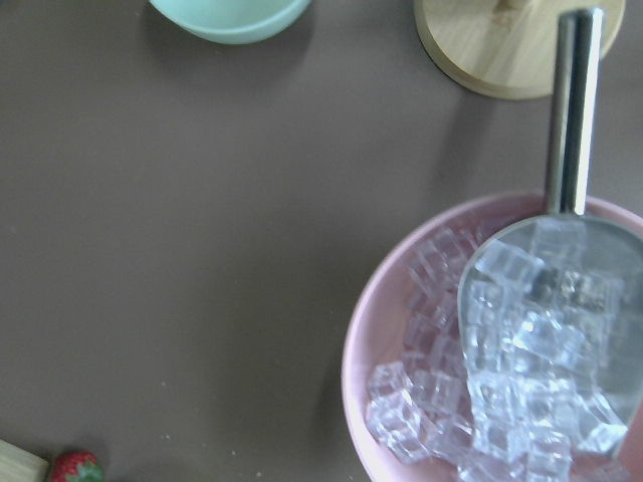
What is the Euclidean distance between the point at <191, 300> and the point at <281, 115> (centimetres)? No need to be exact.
16 cm
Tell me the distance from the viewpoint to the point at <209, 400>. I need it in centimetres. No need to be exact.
35 cm
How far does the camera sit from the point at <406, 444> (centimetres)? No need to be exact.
28 cm
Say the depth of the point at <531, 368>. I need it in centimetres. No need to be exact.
25 cm
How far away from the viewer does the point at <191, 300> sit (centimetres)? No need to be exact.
35 cm
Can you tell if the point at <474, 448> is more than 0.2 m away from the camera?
yep
